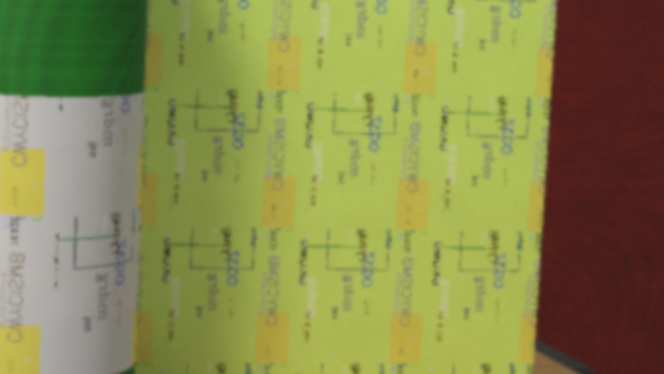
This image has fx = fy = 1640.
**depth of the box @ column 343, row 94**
Roughly 74.9 centimeters.

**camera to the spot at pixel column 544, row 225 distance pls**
Roughly 252.6 centimeters.

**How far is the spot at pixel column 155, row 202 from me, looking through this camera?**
Roughly 73.7 centimeters.

